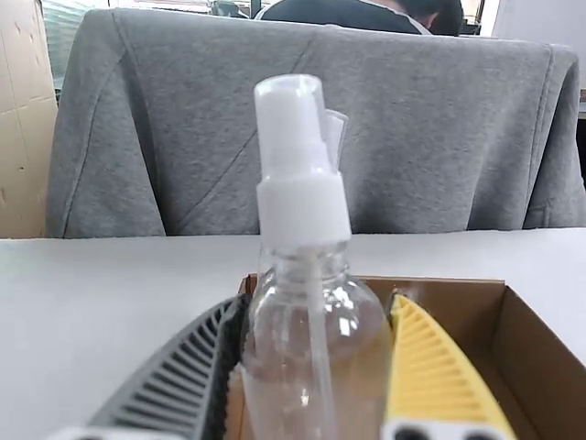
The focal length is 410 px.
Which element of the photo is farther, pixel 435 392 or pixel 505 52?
pixel 505 52

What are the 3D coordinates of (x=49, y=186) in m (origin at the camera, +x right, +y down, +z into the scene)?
(-0.238, -0.034, 0.403)

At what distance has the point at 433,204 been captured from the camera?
42.9cm

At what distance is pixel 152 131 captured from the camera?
1.232 ft

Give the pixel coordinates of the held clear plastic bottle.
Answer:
[311,358]

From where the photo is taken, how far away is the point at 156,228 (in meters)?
0.408

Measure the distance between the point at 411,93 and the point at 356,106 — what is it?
0.050 m

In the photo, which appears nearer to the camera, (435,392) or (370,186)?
(435,392)

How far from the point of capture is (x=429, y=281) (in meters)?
0.246

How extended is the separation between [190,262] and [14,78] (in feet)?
2.600

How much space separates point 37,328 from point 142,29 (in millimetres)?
241

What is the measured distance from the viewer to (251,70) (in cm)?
35.4

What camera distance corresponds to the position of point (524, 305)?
0.232 m

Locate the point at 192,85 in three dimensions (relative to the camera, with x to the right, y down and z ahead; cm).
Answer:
(-8.8, -11.7, 35.7)

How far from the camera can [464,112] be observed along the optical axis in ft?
1.262

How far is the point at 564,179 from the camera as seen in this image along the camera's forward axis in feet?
1.394

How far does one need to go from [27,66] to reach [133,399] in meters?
1.085
